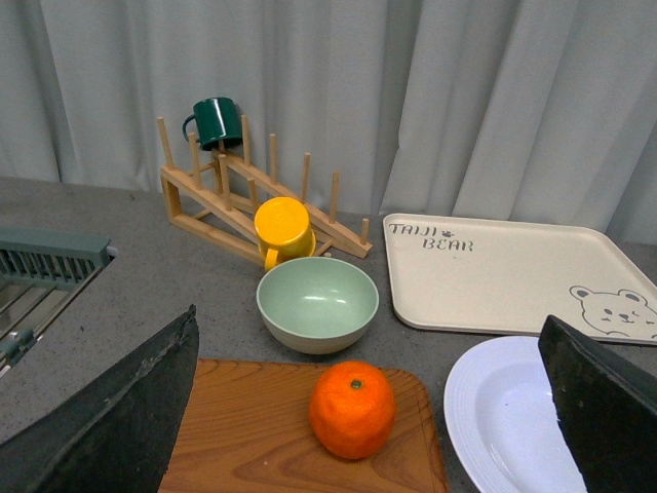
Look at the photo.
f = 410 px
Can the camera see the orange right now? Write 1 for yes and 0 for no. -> 1
